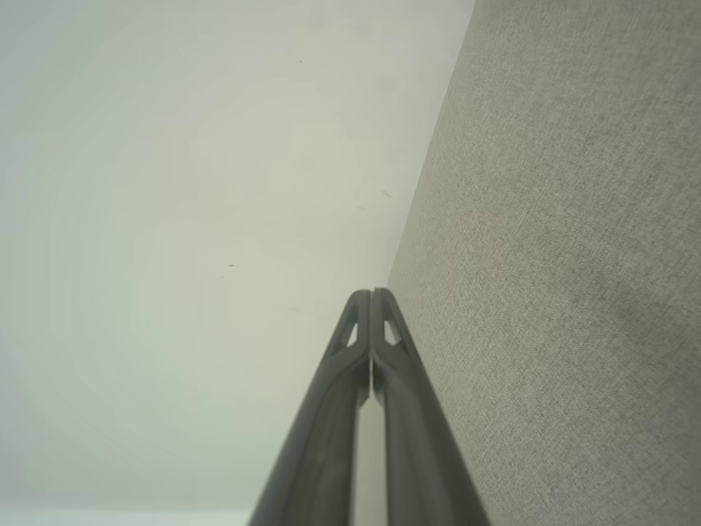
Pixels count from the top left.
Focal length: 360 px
camera distance: the spot at pixel (x=596, y=228) less than the spot at pixel (x=461, y=313)?
(1) No (2) Yes
2
camera distance: the spot at pixel (x=583, y=426) less than the spot at pixel (x=544, y=324)?
(1) No (2) Yes
2
If I'm looking through this camera, how far away is the spot at pixel (x=523, y=396)?
(1) 28 centimetres (2) 7 centimetres (3) 17 centimetres (4) 11 centimetres
3
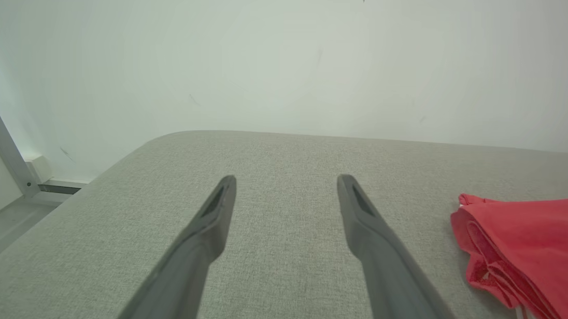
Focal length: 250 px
camera distance: the spot at pixel (x=46, y=76) less than the spot at pixel (x=254, y=12)?
(1) No (2) Yes
1
camera distance: the spot at pixel (x=31, y=164) less than the spot at pixel (x=12, y=316)?
(1) Yes (2) No
2
If I'm looking through this camera, how far away is the spot at pixel (x=401, y=305)?
(1) 6 centimetres (2) 16 centimetres (3) 10 centimetres
1
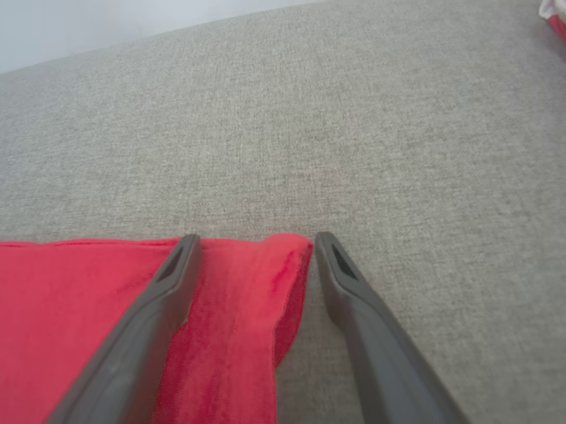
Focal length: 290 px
camera distance: the spot at pixel (x=42, y=285) less than the spot at pixel (x=285, y=358)?
(1) Yes (2) No
2
If I'm looking through this camera, how far away is the spot at pixel (x=100, y=232)?
(1) 11 centimetres (2) 40 centimetres (3) 21 centimetres
1
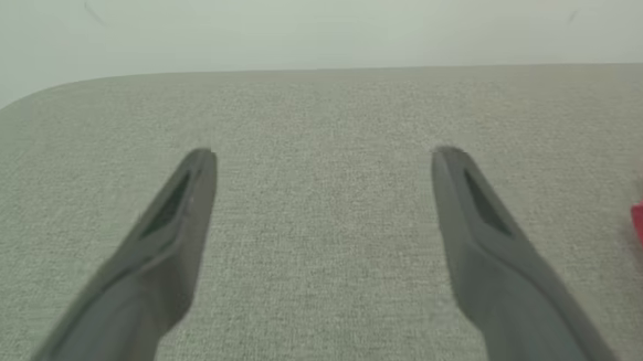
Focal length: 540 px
camera distance: the spot at pixel (x=109, y=161) less than the spot at pixel (x=596, y=180)?
(1) No (2) Yes
1
If I'm looking through this camera, how far away is the spot at pixel (x=546, y=195)?
(1) 21 centimetres (2) 31 centimetres
2
